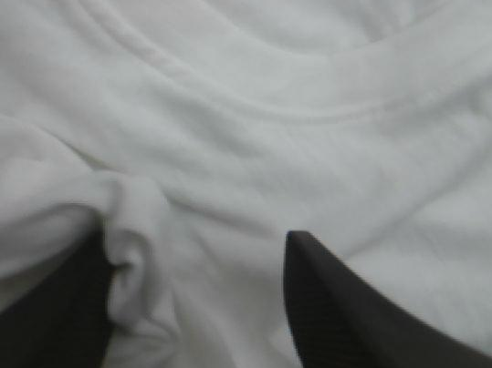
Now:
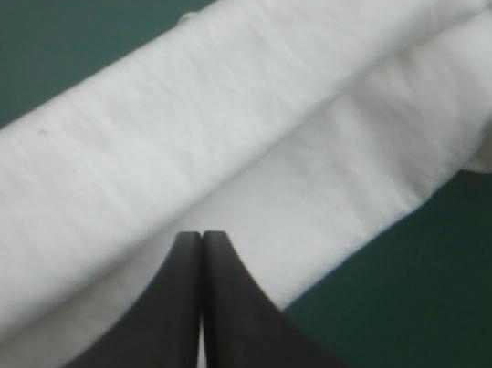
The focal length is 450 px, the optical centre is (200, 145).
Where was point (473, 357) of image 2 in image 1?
out of view
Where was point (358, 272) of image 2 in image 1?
out of view
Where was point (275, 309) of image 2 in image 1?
on the gripper
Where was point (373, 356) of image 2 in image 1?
out of view
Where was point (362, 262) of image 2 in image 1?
out of view
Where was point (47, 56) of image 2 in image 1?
out of view
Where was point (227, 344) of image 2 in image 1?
on the gripper
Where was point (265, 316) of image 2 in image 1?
on the gripper
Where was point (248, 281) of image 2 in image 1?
on the gripper
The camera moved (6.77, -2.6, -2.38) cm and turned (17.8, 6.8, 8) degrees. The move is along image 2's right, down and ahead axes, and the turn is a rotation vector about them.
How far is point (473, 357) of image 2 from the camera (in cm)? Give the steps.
In image 1: out of view, so can't triangulate
Depth by eye ≈ 21.2 cm
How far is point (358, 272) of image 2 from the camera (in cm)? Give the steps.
In image 1: out of view, so can't triangulate
Depth by eye ≈ 20.0 cm
